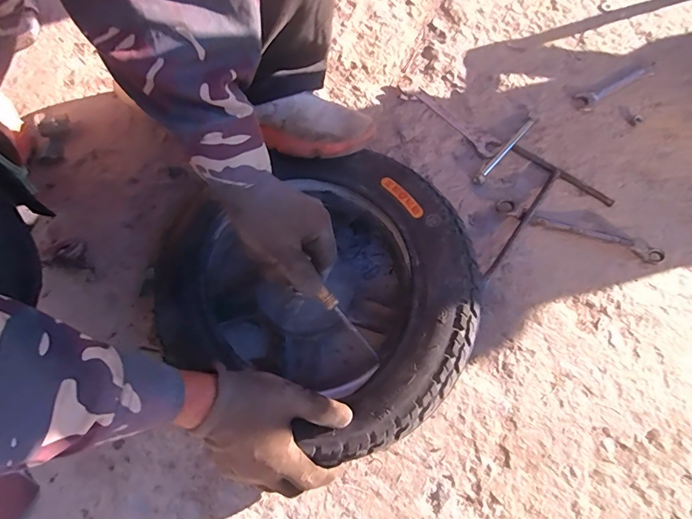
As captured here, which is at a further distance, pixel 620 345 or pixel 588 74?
pixel 588 74

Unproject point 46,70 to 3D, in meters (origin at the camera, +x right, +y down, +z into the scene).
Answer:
(-0.448, -0.282, 0.627)

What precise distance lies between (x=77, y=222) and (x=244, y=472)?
402mm

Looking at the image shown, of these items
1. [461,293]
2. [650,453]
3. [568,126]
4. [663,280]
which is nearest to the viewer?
[461,293]

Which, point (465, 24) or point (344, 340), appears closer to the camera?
point (344, 340)

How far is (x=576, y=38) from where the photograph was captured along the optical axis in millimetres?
680

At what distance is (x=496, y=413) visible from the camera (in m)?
0.499

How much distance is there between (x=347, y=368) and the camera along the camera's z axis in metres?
0.515

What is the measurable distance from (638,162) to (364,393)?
1.729 feet

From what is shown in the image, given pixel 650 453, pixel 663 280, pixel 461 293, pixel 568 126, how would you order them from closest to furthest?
pixel 461 293 < pixel 650 453 < pixel 663 280 < pixel 568 126

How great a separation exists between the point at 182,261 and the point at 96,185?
0.647 feet

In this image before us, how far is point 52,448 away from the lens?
11.62 inches

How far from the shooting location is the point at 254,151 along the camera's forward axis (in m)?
0.372

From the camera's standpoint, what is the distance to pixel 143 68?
32.8cm

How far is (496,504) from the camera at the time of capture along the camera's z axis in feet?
1.534

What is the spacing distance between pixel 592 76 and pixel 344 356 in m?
0.571

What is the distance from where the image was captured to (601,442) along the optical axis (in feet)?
1.608

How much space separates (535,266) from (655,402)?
0.681 feet

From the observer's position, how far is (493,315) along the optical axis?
1.775 ft

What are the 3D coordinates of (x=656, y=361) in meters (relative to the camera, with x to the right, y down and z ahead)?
(0.381, 0.125, 0.521)

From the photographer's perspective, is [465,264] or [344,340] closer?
[465,264]

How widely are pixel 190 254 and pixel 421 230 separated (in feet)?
0.912

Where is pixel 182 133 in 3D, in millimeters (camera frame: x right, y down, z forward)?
(-137, -106, 353)
